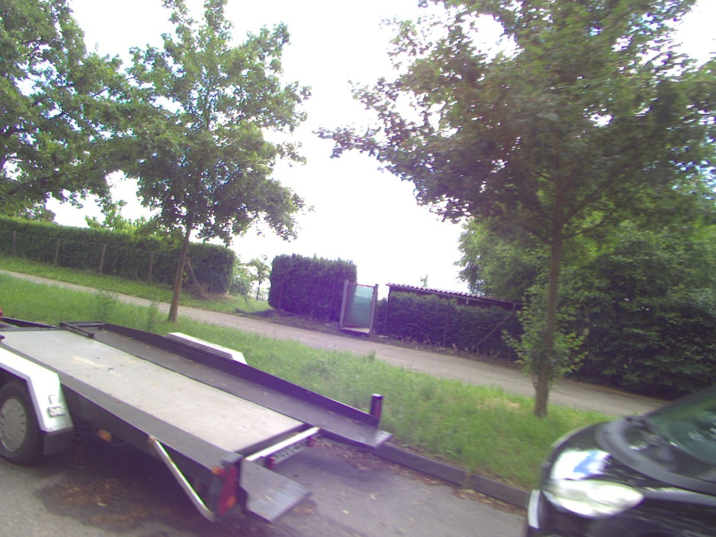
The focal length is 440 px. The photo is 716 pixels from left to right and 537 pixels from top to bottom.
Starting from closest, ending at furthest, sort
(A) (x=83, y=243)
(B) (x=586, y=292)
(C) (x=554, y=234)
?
(C) (x=554, y=234) → (B) (x=586, y=292) → (A) (x=83, y=243)

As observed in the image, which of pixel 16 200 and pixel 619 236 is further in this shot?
pixel 16 200

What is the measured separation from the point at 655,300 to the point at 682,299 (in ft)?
6.18

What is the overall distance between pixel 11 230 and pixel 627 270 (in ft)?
95.6

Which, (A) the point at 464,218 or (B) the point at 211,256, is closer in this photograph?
(A) the point at 464,218

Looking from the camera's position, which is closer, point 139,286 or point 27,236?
point 139,286

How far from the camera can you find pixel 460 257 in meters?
18.8

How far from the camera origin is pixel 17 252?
23636 mm

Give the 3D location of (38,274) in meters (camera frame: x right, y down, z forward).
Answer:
(-15.71, 0.28, 20.87)

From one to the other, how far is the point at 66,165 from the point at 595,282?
41.0 feet

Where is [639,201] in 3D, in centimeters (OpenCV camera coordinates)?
(360, -83, 590)

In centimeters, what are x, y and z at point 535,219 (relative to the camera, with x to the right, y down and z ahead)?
(229, -61, 588)

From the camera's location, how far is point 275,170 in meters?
8.61

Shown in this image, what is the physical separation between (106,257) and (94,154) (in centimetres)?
1446

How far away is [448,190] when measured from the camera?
664 cm

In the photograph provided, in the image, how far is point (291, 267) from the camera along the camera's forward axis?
17.0 meters

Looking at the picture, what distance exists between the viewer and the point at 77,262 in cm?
2191

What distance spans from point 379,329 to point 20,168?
1316 cm

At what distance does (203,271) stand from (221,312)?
10.4 feet

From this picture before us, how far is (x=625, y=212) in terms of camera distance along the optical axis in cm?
593

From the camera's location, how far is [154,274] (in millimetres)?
20361

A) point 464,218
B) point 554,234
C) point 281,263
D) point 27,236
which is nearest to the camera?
point 464,218

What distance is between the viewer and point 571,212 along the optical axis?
6.46 metres
